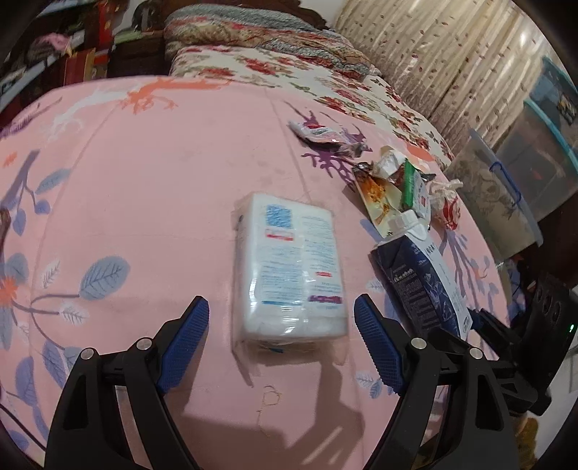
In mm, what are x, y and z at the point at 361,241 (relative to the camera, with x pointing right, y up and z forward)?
(77, 2, 208)

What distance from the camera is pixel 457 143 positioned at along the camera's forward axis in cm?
97.4

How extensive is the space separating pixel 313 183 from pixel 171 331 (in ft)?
0.640

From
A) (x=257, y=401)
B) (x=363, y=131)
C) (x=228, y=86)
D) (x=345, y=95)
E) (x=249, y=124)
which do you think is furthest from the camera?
(x=345, y=95)

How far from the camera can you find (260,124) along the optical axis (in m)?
0.265

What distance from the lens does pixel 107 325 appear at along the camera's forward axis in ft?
0.320

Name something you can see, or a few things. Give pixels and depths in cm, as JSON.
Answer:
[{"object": "tissue pack", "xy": [289, 268], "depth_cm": 12.3}, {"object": "pink sheet", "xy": [152, 203], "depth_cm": 15.1}]

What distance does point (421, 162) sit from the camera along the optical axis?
12.24 inches

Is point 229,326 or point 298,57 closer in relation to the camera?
point 229,326

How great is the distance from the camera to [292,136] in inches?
10.68

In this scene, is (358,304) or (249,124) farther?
(249,124)

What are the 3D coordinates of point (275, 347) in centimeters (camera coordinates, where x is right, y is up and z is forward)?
(-0.5, -6.7, 13.2)

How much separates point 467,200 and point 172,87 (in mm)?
894

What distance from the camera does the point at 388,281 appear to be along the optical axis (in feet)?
0.638

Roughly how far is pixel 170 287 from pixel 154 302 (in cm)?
1.4

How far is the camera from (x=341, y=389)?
0.129 m

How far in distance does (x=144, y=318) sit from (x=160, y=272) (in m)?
0.033

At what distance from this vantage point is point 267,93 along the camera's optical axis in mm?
353
